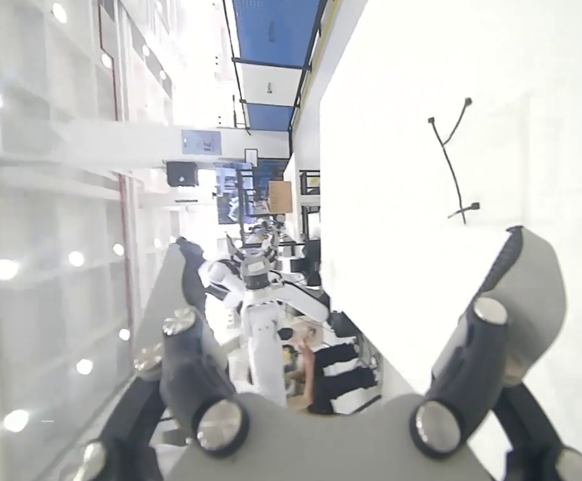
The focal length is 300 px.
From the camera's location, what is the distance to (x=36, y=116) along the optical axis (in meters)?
4.417

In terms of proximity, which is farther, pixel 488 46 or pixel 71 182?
pixel 71 182

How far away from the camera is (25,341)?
394.1 centimetres

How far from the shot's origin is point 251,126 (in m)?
5.041

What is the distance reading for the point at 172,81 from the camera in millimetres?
5543

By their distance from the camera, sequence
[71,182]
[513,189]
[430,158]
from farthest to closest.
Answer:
1. [71,182]
2. [430,158]
3. [513,189]

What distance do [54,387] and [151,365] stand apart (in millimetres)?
5329

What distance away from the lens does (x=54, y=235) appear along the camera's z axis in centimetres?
443.3

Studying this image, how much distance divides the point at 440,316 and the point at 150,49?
670.1cm

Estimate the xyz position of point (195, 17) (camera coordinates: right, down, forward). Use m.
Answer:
(-1.487, -3.688, 4.881)

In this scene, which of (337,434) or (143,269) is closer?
(337,434)

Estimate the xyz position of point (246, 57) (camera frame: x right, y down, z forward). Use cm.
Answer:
(-48.4, -224.9, 353.9)

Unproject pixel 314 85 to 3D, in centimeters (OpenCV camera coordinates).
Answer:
(35.4, -197.2, 353.7)

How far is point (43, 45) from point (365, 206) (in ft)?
17.988

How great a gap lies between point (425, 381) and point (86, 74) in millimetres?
6006

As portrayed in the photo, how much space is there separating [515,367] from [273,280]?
70.2 cm

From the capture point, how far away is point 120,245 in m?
5.608

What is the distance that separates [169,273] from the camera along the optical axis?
0.366ft

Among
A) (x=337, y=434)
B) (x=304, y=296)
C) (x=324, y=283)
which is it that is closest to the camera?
(x=337, y=434)

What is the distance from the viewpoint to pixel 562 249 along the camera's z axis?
15.0 centimetres

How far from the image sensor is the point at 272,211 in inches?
78.25

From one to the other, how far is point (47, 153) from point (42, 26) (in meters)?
1.587

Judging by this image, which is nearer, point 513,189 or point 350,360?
point 513,189
